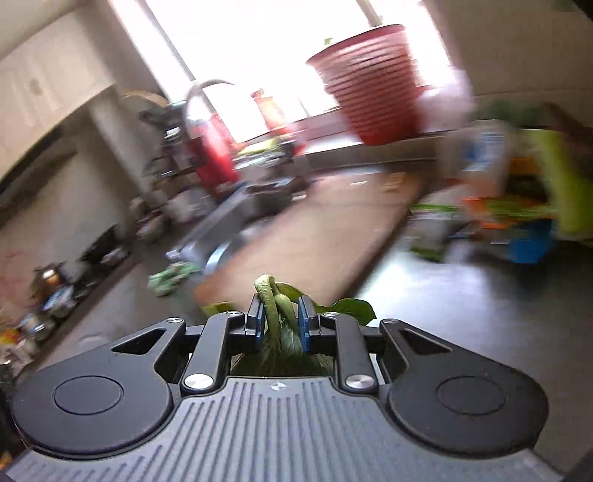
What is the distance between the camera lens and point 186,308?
455mm

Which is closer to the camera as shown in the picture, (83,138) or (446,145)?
(446,145)

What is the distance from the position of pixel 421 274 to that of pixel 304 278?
13.8 cm

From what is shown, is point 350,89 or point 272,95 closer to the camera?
point 350,89

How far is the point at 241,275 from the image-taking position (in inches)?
16.22

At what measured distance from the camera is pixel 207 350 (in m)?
0.07

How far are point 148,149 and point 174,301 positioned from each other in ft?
3.81

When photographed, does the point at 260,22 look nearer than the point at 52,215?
Yes

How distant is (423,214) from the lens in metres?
0.29

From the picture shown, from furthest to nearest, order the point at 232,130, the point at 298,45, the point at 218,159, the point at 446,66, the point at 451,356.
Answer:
1. the point at 232,130
2. the point at 218,159
3. the point at 298,45
4. the point at 446,66
5. the point at 451,356

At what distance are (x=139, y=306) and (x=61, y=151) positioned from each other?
103.3 cm

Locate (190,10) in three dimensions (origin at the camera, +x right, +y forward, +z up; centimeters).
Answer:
(-35.3, 77.2, 88.3)

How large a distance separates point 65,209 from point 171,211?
3.044 ft

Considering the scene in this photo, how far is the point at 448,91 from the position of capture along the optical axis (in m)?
0.35

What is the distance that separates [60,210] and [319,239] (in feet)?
5.49

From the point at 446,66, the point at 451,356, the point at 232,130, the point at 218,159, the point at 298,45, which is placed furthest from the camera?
the point at 232,130

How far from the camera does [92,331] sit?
1.06m

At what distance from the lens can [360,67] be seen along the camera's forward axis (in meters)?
0.37

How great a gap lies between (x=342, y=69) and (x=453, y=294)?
1.224 feet

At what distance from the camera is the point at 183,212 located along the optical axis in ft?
3.16

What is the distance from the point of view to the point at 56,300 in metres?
0.96

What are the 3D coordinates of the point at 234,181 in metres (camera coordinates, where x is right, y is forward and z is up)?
(-0.164, 0.958, 0.190)

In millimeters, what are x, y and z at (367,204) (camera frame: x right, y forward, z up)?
(130, 398, 45)
